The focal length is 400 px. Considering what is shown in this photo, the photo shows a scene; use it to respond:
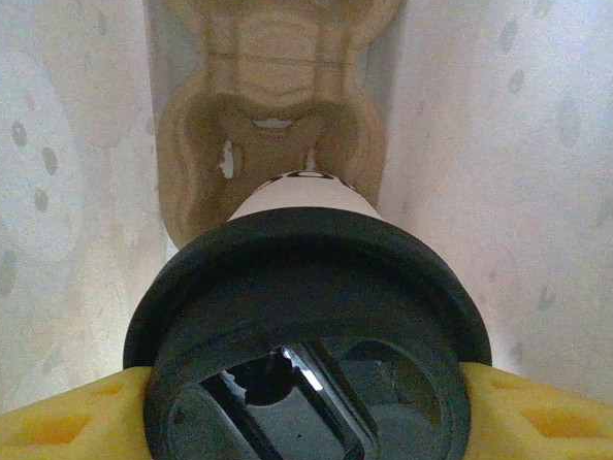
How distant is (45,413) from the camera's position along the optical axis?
0.070 metres

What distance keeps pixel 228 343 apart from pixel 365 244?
0.106 feet

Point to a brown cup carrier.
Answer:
(268,122)

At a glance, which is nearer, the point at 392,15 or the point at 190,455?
the point at 190,455

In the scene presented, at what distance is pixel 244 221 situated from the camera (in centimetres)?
8.4

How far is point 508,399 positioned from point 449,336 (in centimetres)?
1.9

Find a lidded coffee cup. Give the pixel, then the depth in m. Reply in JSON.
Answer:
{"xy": [304, 328], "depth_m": 0.067}

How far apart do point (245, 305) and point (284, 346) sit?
10 millimetres

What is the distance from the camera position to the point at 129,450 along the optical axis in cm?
7.6

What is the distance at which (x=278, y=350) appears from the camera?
0.231ft

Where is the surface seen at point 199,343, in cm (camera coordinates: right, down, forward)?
(-1.9, 2.0, 7.0)

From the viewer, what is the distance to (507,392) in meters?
0.076

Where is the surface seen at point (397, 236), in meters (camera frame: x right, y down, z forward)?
(0.019, 0.001, 0.083)

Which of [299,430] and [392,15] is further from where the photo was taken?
[392,15]

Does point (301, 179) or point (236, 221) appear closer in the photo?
point (236, 221)

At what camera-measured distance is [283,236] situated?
7.9 cm

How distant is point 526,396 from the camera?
74mm

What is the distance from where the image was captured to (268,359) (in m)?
0.072
